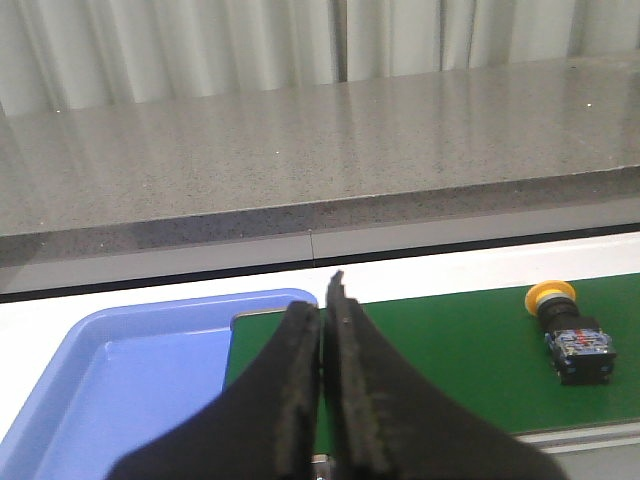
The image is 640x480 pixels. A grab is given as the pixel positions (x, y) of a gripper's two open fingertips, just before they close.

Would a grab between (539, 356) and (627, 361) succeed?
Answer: Yes

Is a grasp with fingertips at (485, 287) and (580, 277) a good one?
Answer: No

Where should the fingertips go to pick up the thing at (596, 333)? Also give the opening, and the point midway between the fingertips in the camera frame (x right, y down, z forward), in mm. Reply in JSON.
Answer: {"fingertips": [[521, 331], [615, 328]], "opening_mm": 71, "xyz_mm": [194, 86, 391]}

